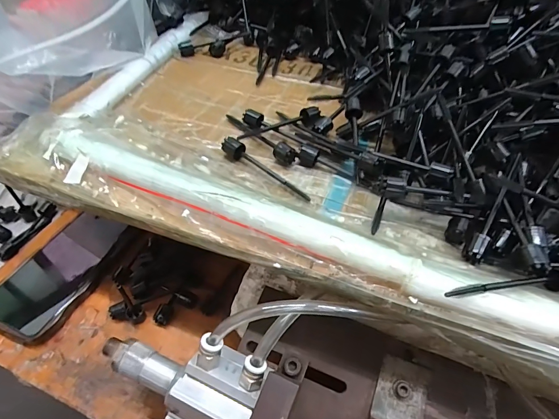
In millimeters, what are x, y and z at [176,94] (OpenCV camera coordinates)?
(-104, -117, 350)

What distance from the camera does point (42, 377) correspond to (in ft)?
0.980

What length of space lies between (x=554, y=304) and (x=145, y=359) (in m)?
0.260

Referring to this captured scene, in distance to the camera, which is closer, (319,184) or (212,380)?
(212,380)

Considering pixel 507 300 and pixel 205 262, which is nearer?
pixel 507 300

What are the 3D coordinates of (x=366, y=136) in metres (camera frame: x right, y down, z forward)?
(0.079, -0.067, 0.316)

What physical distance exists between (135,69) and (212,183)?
195mm

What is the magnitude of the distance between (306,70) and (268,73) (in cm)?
4.7

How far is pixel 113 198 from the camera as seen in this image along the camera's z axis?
261 mm

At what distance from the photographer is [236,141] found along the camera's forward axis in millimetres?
283

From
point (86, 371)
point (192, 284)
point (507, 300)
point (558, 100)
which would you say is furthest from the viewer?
point (192, 284)

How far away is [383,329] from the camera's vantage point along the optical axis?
29.0 centimetres

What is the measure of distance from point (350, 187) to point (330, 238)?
0.239 feet

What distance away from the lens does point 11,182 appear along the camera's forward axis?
0.286 m

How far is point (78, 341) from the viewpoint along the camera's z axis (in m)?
0.320

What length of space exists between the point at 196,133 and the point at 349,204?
0.497 ft

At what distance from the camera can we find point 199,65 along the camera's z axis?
0.393 meters

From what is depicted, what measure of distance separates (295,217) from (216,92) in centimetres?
19.6

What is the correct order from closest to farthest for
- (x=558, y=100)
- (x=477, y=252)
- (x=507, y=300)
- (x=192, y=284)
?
1. (x=507, y=300)
2. (x=477, y=252)
3. (x=558, y=100)
4. (x=192, y=284)

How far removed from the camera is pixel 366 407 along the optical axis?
0.830 ft

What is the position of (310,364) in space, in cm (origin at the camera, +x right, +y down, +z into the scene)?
(2.4, 12.0, 26.7)

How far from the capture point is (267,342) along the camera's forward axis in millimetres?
214

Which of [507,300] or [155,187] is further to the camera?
[155,187]
